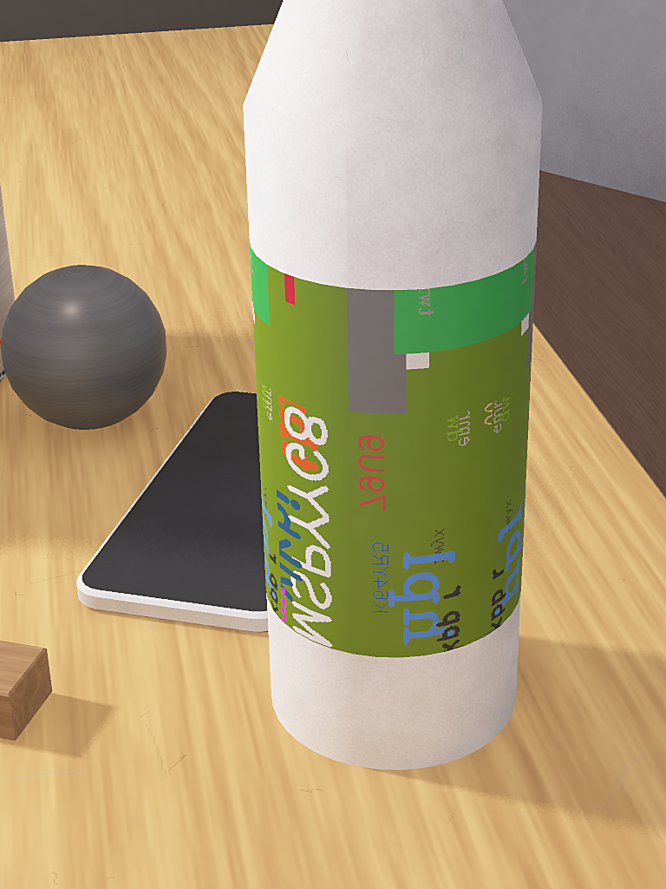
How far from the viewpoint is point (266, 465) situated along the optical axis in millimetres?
432

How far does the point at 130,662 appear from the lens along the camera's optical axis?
1.644ft

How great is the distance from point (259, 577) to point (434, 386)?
154mm

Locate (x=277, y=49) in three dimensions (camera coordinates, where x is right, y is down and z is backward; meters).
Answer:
(-0.014, -0.096, -0.380)

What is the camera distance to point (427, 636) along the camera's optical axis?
431 mm

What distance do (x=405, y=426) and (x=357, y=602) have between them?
56 mm

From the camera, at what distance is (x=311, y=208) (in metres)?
0.378

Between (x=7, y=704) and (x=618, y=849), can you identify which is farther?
(x=7, y=704)

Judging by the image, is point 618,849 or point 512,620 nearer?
point 618,849

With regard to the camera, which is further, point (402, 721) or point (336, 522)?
point (402, 721)

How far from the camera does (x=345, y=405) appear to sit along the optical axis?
0.399m

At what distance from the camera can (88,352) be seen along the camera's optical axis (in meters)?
0.603

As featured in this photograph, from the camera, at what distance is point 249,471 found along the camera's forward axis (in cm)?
59.3

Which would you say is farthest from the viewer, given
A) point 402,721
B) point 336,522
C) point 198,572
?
point 198,572

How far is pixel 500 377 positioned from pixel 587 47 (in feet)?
8.664

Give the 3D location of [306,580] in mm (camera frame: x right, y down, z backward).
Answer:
(-7, 38, -433)

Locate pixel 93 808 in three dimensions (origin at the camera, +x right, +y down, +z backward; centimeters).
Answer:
(-6.8, 10.3, -44.1)

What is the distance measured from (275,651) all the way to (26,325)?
0.208m

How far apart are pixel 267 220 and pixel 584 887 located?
0.192m

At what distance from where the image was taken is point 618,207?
2.891 m

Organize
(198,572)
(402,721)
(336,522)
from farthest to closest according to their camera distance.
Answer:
(198,572)
(402,721)
(336,522)

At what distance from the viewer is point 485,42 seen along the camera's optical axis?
37.0 cm

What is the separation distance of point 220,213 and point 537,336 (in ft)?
0.764
